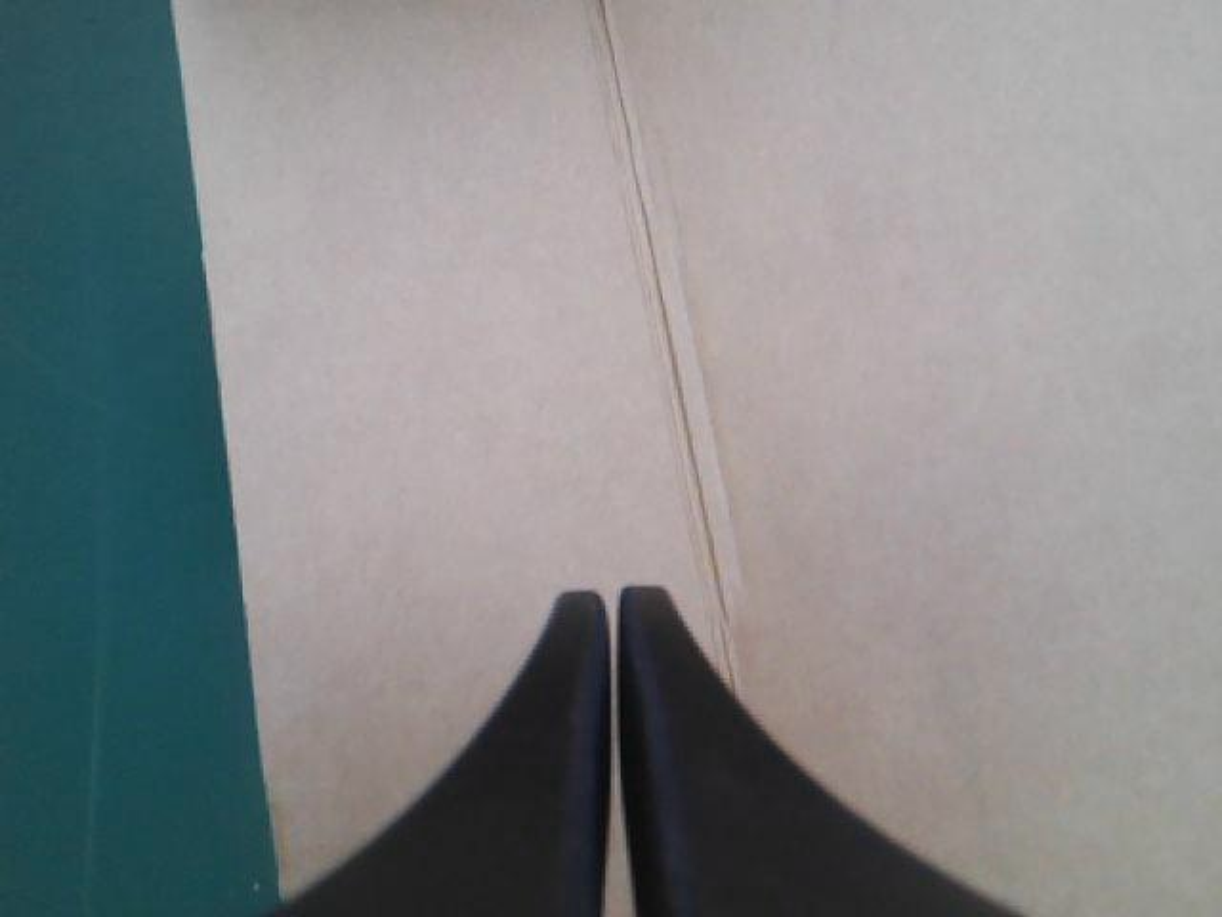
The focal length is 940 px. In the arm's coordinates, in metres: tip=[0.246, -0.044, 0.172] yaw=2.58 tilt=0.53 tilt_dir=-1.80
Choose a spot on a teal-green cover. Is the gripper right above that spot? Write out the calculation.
Teal-green cover: at (134, 803)
Where the gripper would land: (691, 606)
Gap right in the picture: about -0.140 m
Gap up in the picture: about -0.044 m
Picture right, in the arm's axes = (cos(yaw), sin(yaw)) = (cos(2.58), sin(2.58)) = (-0.846, 0.533)
Picture up, in the arm's axes = (-sin(yaw), cos(yaw)) = (-0.533, -0.846)
Move = gap right * picture right + gap up * picture up = -0.140 * (-0.846, 0.533) + (-0.044) * (-0.533, -0.846) = (0.142, -0.037) m
Goal = tip + move = (0.246, -0.044) + (0.142, -0.037) = (0.388, -0.081) m
Distance to move = sqrt(0.142^2 + (-0.037)^2) = 0.147 m
Lined up (within 0.02 m)? 0.147 >= 0.02, so no
